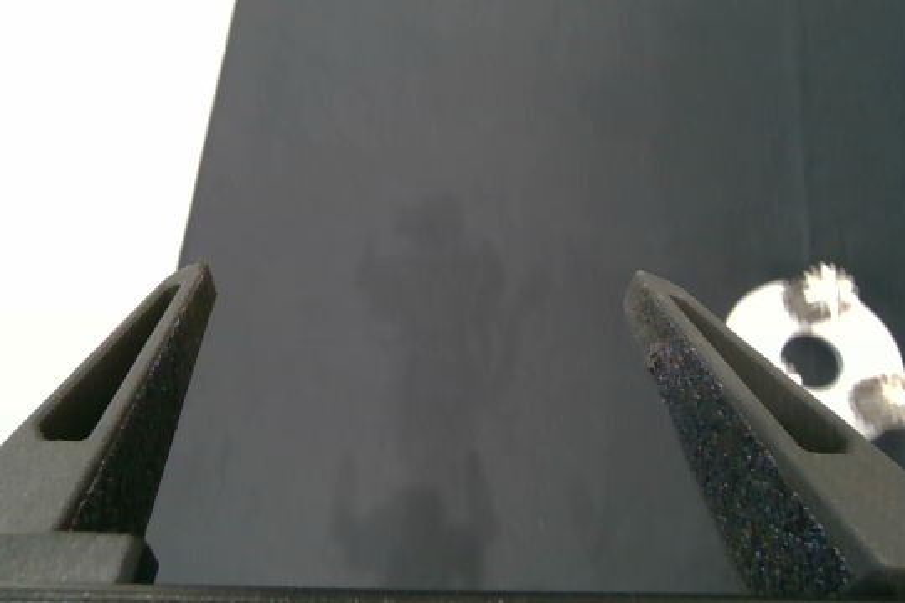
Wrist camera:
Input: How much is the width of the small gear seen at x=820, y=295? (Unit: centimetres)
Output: 4.4
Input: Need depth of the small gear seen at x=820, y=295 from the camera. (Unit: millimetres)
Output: 471
